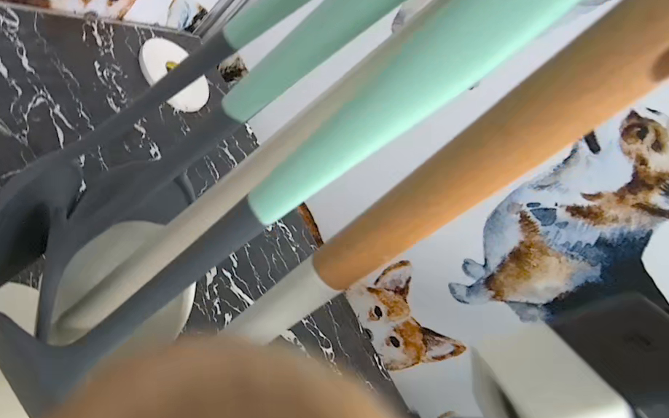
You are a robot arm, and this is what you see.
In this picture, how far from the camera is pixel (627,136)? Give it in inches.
27 in
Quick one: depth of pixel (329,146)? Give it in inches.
6 in
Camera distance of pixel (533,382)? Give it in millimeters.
137 mm
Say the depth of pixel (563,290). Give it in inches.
29 in
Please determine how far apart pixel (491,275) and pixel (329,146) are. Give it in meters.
0.65 m
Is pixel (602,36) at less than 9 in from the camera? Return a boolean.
true
